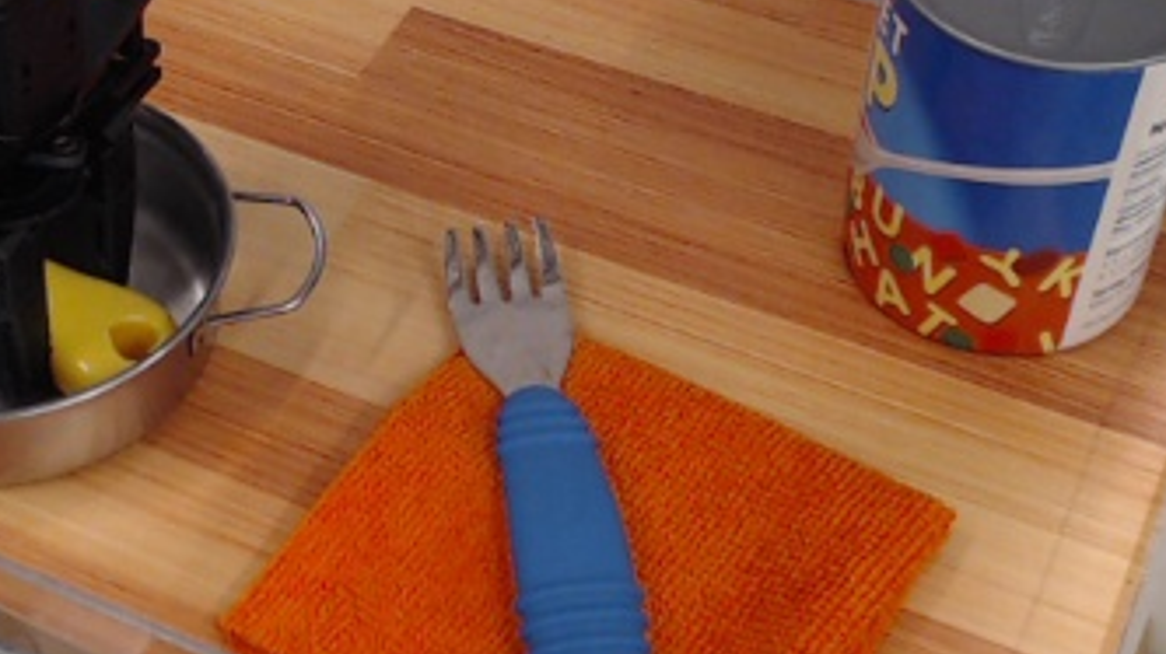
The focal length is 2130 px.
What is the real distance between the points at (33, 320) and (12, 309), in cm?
1.2
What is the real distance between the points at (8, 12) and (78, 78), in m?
0.036
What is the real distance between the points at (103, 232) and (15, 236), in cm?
4.4
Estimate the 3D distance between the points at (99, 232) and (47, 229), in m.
0.014
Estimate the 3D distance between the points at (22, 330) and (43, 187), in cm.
3.1
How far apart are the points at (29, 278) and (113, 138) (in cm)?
3.7
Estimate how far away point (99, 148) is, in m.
0.439
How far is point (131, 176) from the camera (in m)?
0.453
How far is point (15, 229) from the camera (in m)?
0.412
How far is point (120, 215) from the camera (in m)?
0.455
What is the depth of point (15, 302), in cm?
41.9
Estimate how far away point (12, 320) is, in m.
0.420
